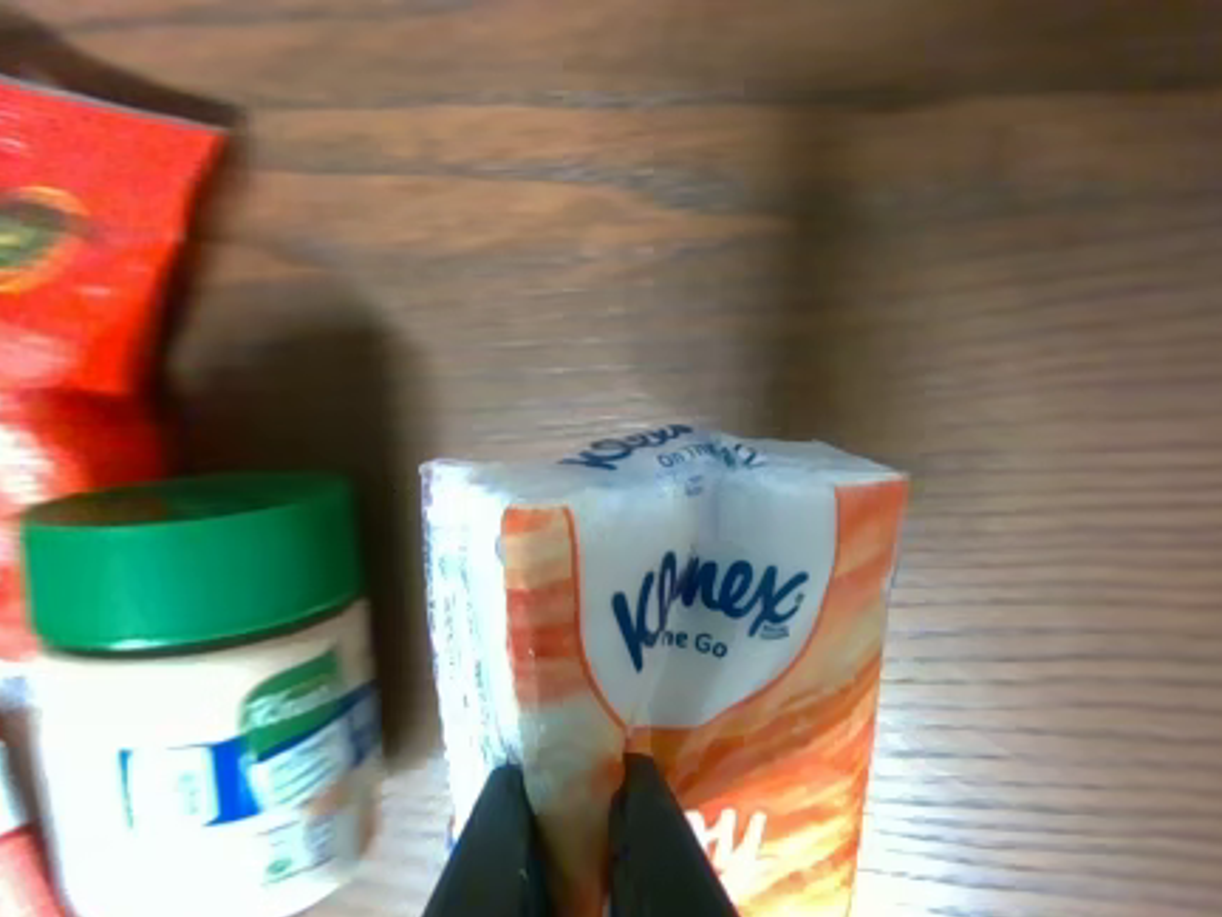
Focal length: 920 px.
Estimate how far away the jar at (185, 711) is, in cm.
17.0
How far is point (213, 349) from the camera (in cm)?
22.0
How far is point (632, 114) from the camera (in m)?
0.184
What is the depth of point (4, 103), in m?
0.199
